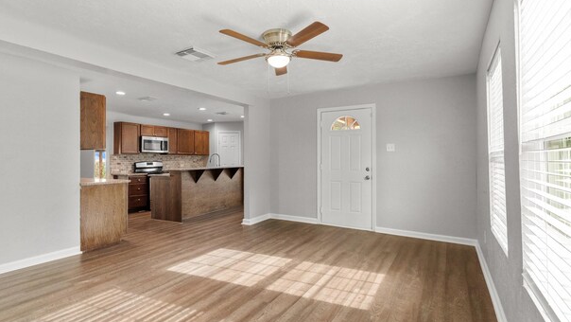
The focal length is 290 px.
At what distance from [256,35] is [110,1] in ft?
4.03

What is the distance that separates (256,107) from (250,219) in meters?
2.06

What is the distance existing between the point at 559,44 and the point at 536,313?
1.09m

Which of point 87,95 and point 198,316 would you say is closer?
point 198,316

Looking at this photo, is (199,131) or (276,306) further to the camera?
(199,131)

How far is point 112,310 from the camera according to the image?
7.42ft

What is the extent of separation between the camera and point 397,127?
4.52m

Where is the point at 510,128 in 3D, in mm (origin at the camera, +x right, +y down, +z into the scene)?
(1358, -197, 1762)

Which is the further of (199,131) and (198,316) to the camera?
(199,131)

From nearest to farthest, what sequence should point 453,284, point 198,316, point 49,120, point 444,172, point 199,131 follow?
point 198,316 < point 453,284 < point 49,120 < point 444,172 < point 199,131

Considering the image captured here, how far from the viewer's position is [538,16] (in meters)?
1.22

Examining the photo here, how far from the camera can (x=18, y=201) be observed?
10.3 ft

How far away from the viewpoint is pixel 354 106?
4850 millimetres

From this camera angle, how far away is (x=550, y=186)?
1.10 m

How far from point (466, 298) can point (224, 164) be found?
305 inches

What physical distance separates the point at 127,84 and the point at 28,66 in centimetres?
144

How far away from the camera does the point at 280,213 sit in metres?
5.66

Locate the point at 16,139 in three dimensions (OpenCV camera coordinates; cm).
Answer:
(-288, -23, 313)

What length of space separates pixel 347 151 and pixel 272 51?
2.65m

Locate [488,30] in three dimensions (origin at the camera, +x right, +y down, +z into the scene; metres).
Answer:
(1.78, -1.14, 2.56)

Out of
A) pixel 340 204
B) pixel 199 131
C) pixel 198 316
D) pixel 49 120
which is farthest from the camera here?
pixel 199 131

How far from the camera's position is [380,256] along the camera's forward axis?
3.55 metres

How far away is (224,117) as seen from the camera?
8.19 metres
